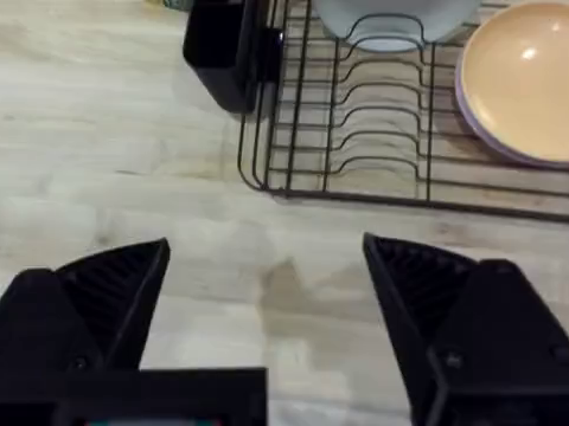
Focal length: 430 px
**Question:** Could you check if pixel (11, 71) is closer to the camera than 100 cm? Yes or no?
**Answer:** Yes.

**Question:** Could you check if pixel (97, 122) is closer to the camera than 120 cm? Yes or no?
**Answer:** Yes.

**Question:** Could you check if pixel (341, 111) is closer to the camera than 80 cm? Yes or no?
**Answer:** Yes.

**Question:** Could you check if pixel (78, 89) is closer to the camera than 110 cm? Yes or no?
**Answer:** Yes.

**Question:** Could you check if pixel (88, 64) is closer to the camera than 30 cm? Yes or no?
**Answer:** No.

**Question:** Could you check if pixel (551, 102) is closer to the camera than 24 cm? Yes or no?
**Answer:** No.

